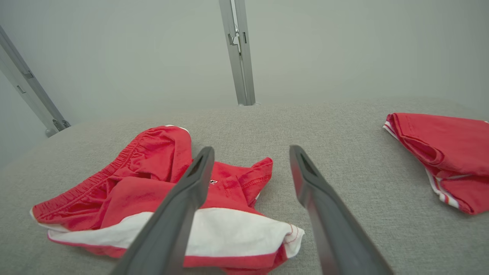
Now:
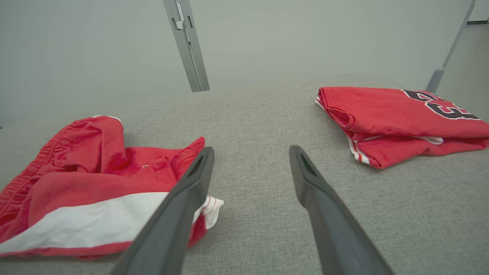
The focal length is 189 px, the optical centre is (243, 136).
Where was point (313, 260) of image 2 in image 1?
out of view
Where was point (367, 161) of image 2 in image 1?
[456, 204]
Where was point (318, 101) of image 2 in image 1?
[387, 126]
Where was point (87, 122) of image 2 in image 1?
[161, 131]
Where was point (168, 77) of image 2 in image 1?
[217, 88]
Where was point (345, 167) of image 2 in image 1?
[427, 208]
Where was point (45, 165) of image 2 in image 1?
[121, 168]
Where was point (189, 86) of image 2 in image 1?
[236, 97]
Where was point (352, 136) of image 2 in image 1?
[436, 173]
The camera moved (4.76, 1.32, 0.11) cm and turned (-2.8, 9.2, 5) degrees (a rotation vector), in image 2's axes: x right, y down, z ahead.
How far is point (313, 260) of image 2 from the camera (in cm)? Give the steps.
Same point in image 1: out of view, so can't triangulate
Estimated depth ≈ 16.2 cm
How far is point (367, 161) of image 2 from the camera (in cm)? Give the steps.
Same point in image 1: (456, 204)
Lens distortion: too large to triangulate
Estimated depth ≈ 21.6 cm
